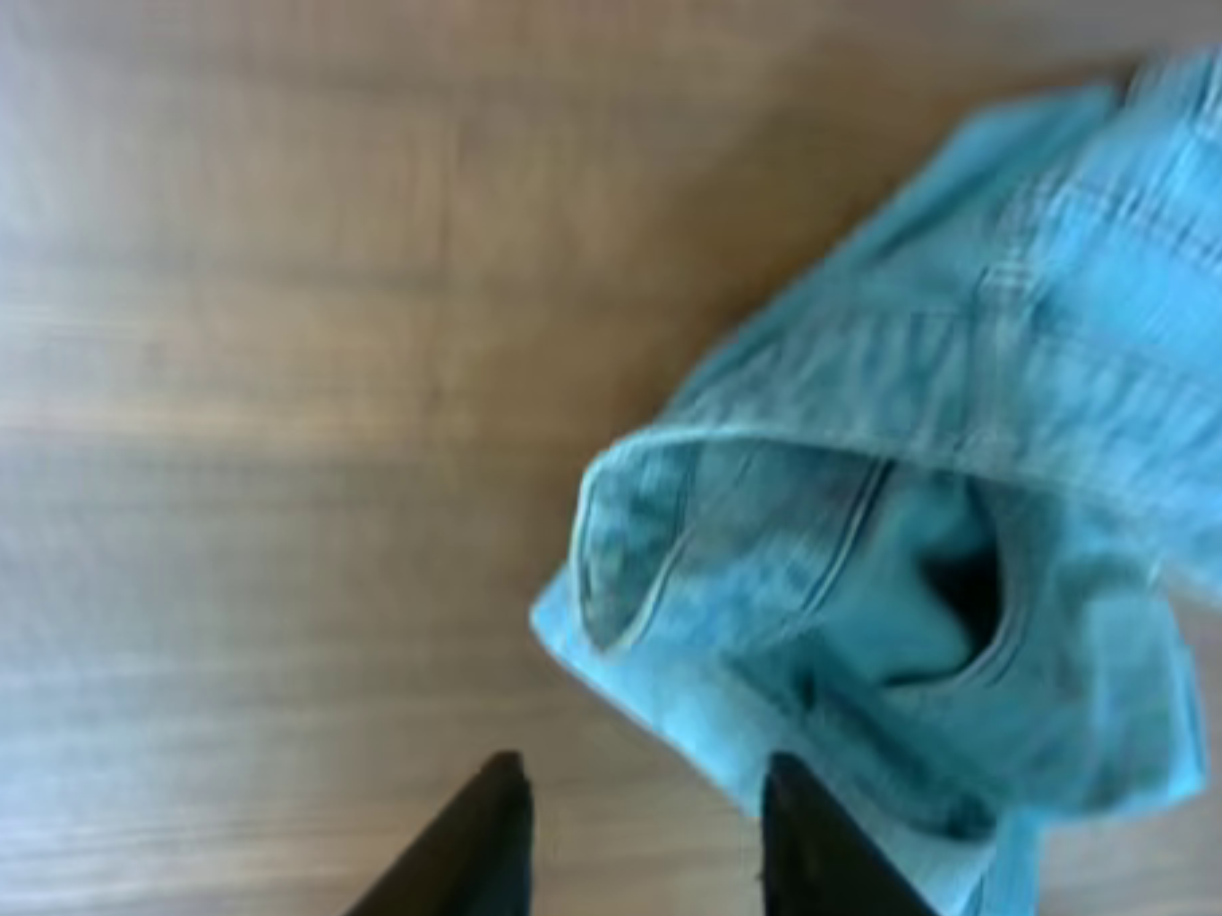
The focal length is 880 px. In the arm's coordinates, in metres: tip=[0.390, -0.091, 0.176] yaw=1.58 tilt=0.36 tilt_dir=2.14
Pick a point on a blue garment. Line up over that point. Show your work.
Blue garment: pixel (1132, 323)
Going straight down, the gripper lands at: (469, 436)
Gap right in the picture ~ 0.189 m
Gap up in the picture ~ 0.036 m
Picture right, in the arm's axes = (cos(yaw), sin(yaw)) = (cos(1.58), sin(1.58)) = (-0.009, 1.000)
Picture up, in the arm's axes = (-sin(yaw), cos(yaw)) = (-1.000, -0.009)
Move = gap right * picture right + gap up * picture up = 0.189 * (-0.009, 1.000) + 0.036 * (-1.000, -0.009) = (-0.038, 0.189) m
New position = tip + move = (0.390, -0.091) + (-0.038, 0.189) = (0.352, 0.098) m
Distance to move = sqrt((-0.038)**2 + 0.189**2) = 0.193 m
Lined up before the move (within 0.02 m)? 0.193 >= 0.02, so no
